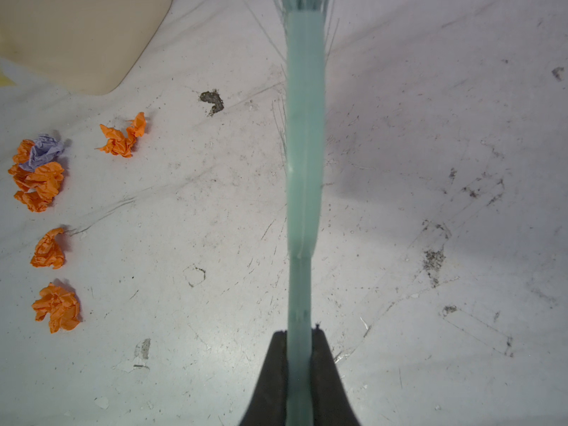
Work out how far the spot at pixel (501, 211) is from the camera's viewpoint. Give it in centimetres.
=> 17.8 cm.
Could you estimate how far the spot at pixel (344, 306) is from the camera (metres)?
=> 0.203 m.
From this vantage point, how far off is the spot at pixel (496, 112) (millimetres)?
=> 184 mm.
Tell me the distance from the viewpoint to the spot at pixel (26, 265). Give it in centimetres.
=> 30.3 cm.
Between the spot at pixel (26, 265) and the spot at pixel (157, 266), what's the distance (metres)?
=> 0.183 m.
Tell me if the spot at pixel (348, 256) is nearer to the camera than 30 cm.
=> Yes.
